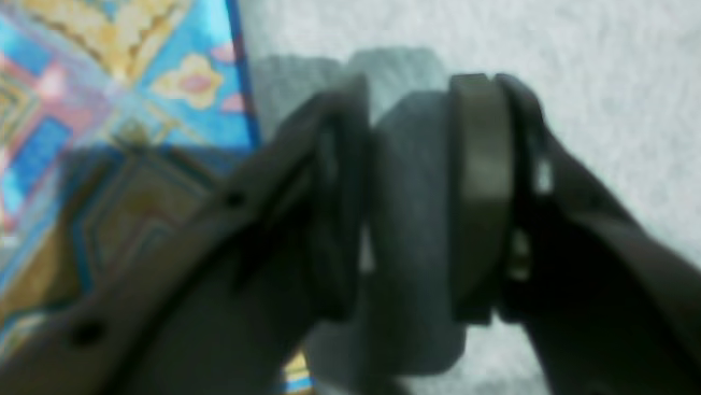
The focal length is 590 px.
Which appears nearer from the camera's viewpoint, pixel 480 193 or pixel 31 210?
pixel 480 193

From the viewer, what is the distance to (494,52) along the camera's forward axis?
0.142 meters

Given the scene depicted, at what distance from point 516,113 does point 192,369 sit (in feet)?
0.203

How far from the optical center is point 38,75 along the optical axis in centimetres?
13.7

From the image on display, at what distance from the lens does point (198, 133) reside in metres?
0.147

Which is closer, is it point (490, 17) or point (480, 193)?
point (480, 193)

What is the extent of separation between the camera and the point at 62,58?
13.8 cm

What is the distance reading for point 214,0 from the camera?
14.3cm

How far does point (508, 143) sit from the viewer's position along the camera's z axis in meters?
0.091

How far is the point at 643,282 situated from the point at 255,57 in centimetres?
10.5

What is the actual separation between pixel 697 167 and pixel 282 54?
123 millimetres

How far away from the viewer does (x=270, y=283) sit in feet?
0.296

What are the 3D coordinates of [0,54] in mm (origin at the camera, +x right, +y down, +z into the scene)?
(-75, -31, 135)

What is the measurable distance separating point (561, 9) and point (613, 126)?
35 millimetres

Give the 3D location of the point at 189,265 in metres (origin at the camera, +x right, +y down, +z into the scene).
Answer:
(-0.019, 0.008, 0.076)

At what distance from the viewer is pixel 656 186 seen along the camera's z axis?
0.157 metres

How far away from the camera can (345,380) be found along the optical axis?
14.9 centimetres

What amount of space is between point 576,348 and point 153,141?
10.6 cm

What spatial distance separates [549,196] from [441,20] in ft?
0.222

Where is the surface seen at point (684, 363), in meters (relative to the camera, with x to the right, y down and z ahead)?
(0.034, 0.017, 0.057)

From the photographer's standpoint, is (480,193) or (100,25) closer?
(480,193)
